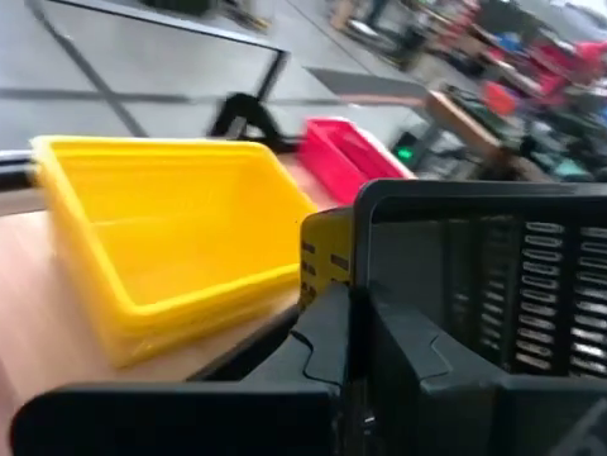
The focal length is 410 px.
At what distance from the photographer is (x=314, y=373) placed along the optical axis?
0.060 metres

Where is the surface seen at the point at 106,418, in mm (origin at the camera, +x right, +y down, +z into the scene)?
(-16, 16, 34)

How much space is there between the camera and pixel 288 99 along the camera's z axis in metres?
2.704

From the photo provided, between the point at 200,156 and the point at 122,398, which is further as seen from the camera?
the point at 200,156

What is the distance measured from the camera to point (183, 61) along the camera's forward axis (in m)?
2.404

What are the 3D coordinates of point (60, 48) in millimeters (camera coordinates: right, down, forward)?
(-1112, -819, 1910)

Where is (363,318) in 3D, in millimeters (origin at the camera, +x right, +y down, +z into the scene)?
(13, 20, 90)

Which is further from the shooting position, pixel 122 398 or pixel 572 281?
pixel 572 281

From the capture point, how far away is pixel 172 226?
0.295 m

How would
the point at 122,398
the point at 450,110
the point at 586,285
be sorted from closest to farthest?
1. the point at 122,398
2. the point at 586,285
3. the point at 450,110

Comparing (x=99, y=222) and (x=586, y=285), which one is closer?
(x=586, y=285)

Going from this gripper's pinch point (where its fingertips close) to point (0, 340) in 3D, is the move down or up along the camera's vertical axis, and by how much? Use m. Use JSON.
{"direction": "down", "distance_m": 0.035}

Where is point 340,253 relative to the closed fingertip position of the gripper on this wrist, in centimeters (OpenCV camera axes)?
(-0.4, -1.3, 0.3)

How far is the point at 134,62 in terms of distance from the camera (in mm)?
2130

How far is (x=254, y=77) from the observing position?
272.1cm

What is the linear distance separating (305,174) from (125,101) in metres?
1.603

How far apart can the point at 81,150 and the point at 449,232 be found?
0.190 metres

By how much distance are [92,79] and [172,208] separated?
1904 millimetres

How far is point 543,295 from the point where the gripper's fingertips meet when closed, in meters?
0.088

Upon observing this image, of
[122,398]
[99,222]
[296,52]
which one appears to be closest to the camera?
[122,398]

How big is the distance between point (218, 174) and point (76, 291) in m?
0.119

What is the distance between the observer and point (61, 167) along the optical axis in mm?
218

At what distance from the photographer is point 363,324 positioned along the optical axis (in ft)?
0.295

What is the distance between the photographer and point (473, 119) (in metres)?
1.509

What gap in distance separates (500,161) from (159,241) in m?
1.437

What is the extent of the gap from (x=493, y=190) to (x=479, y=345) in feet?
0.263

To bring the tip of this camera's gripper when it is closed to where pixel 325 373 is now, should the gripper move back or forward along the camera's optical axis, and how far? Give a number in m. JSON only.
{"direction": "back", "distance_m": 0.049}
